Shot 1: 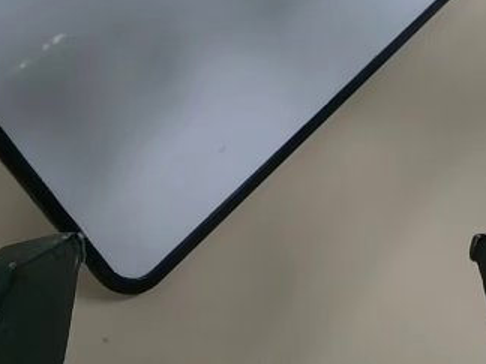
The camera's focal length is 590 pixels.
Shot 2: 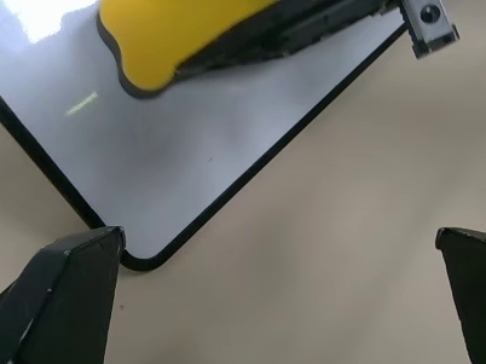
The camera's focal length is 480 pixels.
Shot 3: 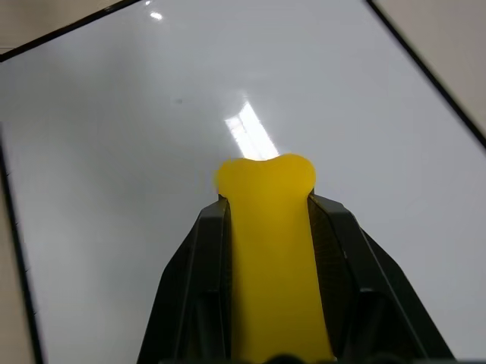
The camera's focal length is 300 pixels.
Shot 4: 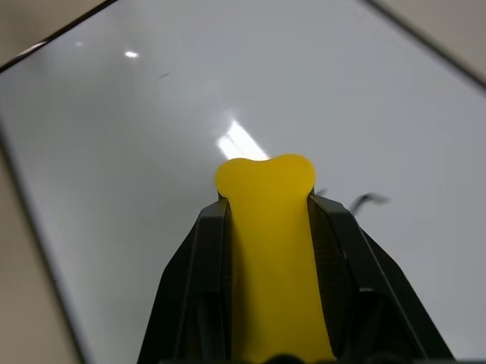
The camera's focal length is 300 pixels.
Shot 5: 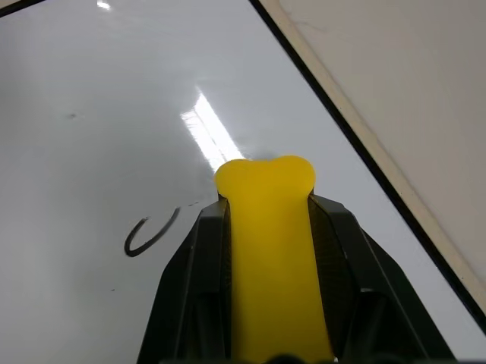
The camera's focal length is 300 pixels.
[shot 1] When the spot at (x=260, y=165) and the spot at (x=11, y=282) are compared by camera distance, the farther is the spot at (x=260, y=165).
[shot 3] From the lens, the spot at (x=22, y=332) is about 12.4 centimetres away.
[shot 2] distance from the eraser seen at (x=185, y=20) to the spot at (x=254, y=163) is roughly 7.0 centimetres
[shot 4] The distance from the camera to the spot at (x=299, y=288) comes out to 8.5 centimetres.
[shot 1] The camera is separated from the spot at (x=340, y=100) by 21.9 centimetres.
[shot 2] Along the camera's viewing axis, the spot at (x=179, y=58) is 17.1 centimetres out.
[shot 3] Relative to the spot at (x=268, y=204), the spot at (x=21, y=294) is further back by 3.4 centimetres.
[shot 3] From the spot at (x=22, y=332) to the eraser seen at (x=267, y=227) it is 11.6 centimetres.
